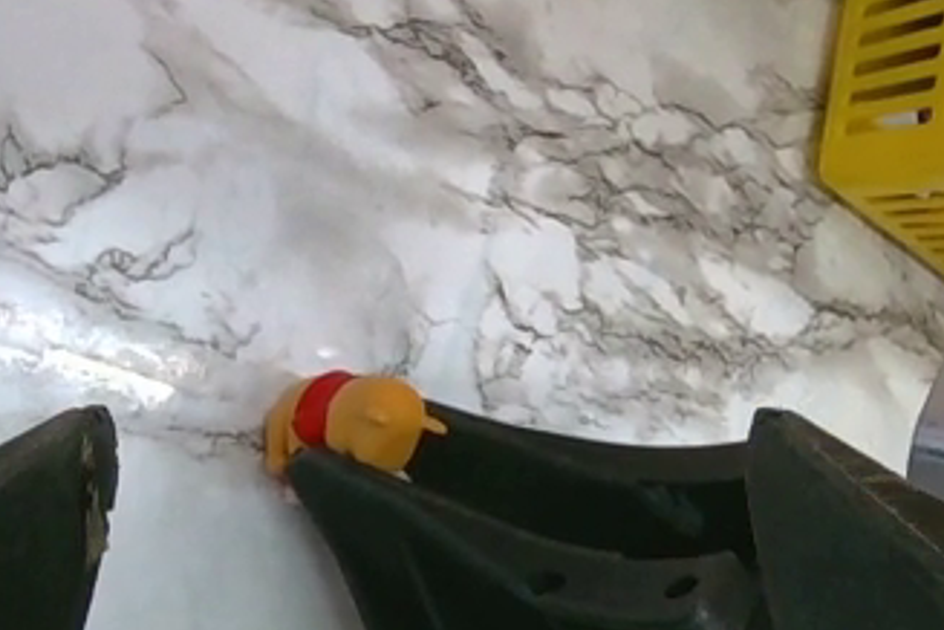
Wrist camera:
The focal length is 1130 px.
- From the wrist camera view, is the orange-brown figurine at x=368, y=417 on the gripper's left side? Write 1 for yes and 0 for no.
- 1
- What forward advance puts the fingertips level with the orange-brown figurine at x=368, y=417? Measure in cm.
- 8.0 cm.
